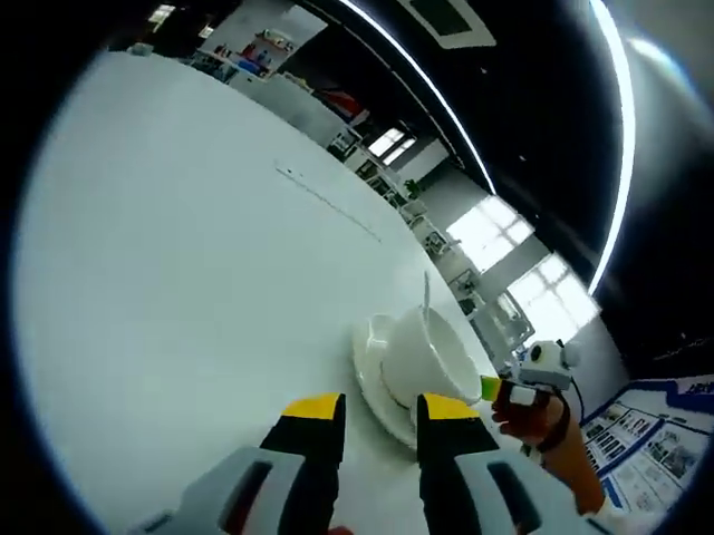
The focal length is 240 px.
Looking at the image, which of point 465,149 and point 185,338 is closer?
point 185,338

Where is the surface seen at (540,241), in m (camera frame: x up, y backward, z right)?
(1.023, -4.038, 3.523)

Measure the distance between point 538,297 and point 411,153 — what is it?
4750mm

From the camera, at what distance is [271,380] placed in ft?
0.431

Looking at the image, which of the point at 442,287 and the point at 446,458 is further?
the point at 442,287

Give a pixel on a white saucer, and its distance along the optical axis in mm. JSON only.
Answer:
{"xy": [370, 369], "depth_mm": 199}

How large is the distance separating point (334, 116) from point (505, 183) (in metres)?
4.618

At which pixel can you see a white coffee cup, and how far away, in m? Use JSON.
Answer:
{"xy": [431, 354], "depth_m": 0.157}

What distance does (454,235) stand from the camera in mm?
5522

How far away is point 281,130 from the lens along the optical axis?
533mm

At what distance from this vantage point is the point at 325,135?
88.4 cm

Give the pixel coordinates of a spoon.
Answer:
[426, 292]

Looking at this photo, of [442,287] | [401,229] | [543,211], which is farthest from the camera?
[543,211]

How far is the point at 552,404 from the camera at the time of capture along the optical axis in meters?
0.215

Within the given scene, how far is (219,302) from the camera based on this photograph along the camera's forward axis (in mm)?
133

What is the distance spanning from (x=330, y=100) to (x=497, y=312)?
545.2 centimetres

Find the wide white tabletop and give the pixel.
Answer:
(167, 245)

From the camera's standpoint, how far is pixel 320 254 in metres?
0.282

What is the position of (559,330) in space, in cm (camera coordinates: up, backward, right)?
(-75.1, -330.3, 338.9)

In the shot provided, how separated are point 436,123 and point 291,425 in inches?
237.87

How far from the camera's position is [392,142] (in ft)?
18.812
